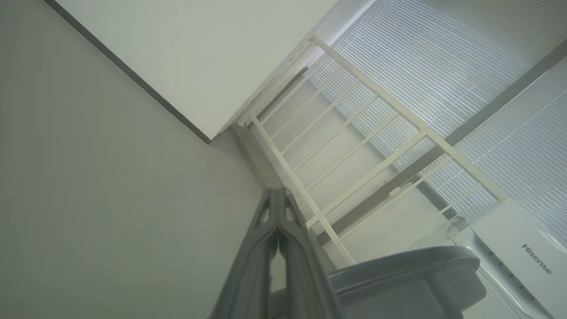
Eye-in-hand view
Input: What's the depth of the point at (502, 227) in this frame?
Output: ~36.7 centimetres
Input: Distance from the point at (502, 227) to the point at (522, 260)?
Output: ~5.8 centimetres
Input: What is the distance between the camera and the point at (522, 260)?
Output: ~33.9 centimetres
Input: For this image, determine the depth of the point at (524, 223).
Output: ~35.4 centimetres
